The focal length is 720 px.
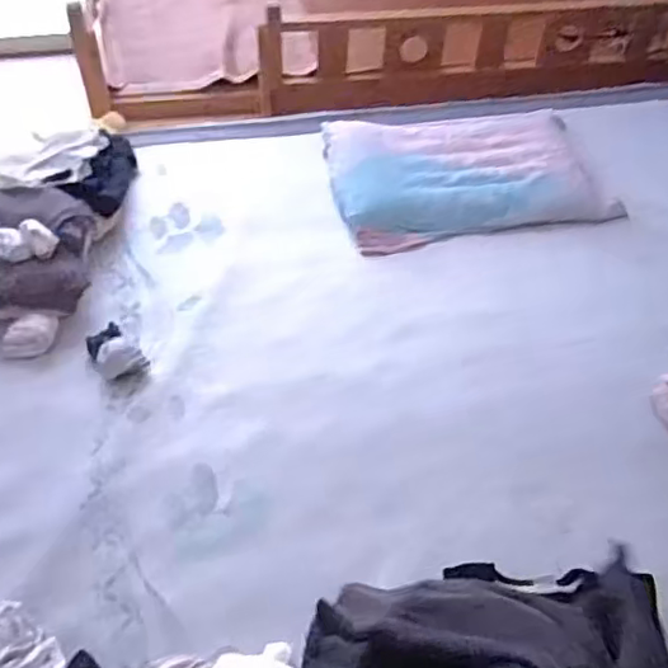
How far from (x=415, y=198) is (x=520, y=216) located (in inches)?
9.79

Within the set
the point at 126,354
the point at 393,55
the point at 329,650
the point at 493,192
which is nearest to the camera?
the point at 329,650

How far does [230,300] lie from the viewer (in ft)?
4.89

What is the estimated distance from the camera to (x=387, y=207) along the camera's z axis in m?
1.60

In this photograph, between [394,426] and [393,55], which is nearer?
[394,426]

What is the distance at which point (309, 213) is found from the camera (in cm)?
162.7

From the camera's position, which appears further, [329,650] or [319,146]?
[319,146]

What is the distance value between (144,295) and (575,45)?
1469 millimetres

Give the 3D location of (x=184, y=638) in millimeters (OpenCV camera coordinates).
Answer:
(-211, 430, 1011)

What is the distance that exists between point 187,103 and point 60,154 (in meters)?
0.59

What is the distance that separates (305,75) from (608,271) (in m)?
1.00

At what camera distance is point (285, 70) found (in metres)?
2.00

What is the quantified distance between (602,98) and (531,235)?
1.905ft

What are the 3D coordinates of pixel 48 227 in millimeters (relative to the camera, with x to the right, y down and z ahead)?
(-555, -206, 1393)

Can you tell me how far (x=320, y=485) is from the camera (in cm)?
125.7

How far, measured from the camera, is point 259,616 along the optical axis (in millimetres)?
1055

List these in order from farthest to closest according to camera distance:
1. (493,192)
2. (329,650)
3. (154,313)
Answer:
(493,192) > (154,313) > (329,650)

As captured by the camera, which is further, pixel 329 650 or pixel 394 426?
pixel 394 426

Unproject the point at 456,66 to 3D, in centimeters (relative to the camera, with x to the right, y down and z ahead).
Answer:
(35.9, -78.3, 209.4)

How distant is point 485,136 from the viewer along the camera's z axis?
172.3cm

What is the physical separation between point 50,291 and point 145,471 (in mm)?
440

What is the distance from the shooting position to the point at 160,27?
7.099 feet

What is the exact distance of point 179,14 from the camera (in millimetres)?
2159
